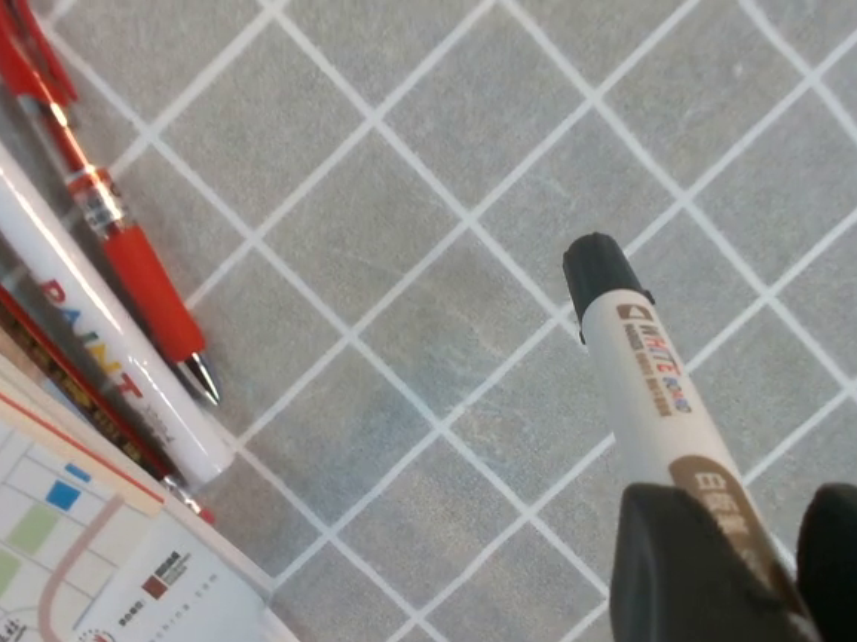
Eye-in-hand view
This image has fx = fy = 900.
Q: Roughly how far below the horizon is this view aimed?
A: 81 degrees
